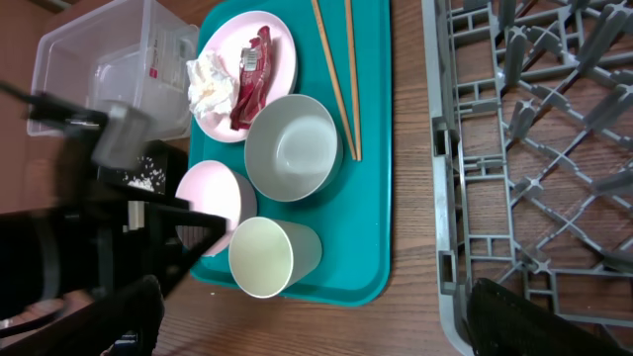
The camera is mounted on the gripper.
Q1. Quick one: in the image, is the white tissue at <214, 88> right of the chopstick at <337, 90> or left of it?
A1. Left.

Q2. Does the small white cup at <275, 251> sit right of your fingertips? Write 1 for yes and 0 for no.
A2. 0

Q3. Is the crinkled red snack wrapper at <255, 62> left or right of the fingertips from this viewpoint?
A3. Left.

Q4. Judging by the image, which way, down or up, should the white tissue at <214, 88> go to reach the small white cup at <275, 251>?
A4. Down.

